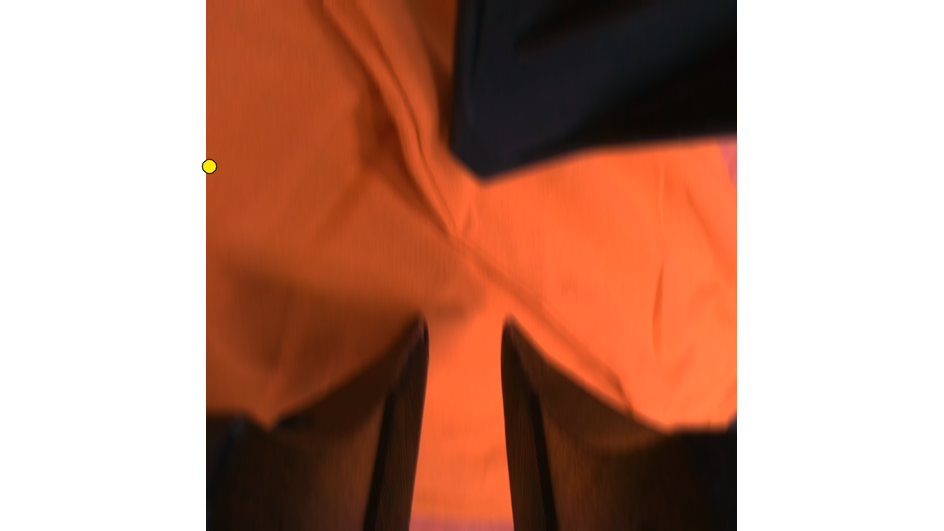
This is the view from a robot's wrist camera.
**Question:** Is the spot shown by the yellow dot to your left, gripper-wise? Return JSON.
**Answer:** {"estimate": true}

